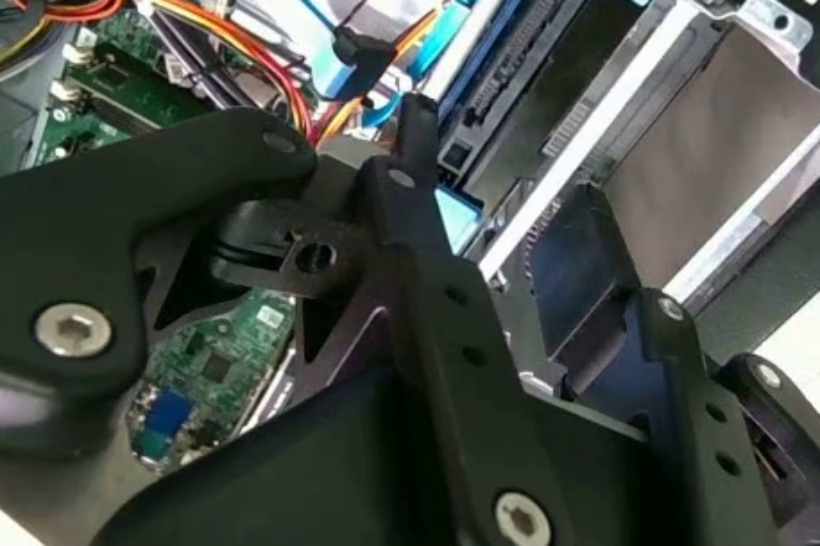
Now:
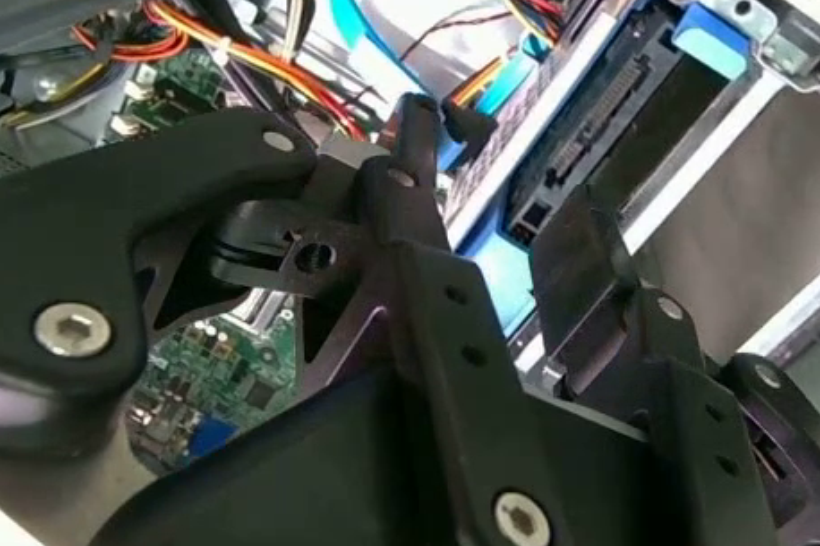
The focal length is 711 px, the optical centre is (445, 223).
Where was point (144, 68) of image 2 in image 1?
[83, 32]
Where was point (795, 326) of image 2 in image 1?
[718, 263]
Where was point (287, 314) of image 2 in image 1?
hidden
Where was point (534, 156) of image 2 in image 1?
[459, 101]
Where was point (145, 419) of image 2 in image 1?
hidden
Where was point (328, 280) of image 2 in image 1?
on the gripper
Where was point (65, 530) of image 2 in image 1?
on the gripper
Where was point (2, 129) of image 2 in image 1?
out of view
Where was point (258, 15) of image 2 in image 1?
out of view
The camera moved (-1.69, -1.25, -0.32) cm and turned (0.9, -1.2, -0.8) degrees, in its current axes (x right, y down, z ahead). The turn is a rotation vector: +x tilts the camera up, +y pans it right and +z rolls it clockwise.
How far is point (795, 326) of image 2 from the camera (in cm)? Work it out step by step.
Match in image 1: (718, 263)
Lens distortion: small
Corrected for the turn = (718, 263) rotated by (-0.9, 1.2, 0.8) degrees = (735, 279)
Disparity in x = 735 - 795 = -60 px
Pixels from centre = 735 - 445 = 290 px
Depth = (focal length × move right - pixels from centre × move ahead) / disparity = (711 × (-1.69) - 290 × (-0.32)) / (-60) = (-1201.59 - (-92.8)) / (-60) = -1108.79 / (-60) = 18.5 cm
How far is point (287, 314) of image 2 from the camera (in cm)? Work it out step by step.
Match in image 1: hidden, so can't triangulate
Depth ≈ 38.6 cm
